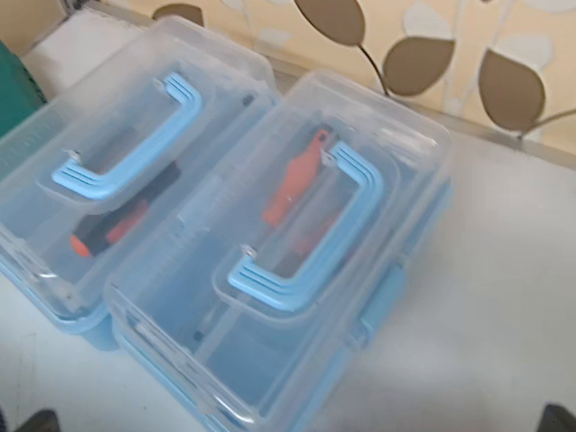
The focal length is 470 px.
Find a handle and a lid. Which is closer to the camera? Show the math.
Handle: at (93, 185), depth ≈ 36.3 cm
Lid: at (237, 300), depth ≈ 30.9 cm
Depths: 30.9 < 36.3
Closer: lid
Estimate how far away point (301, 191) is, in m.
0.37
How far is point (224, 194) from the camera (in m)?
0.36
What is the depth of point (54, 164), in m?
0.37
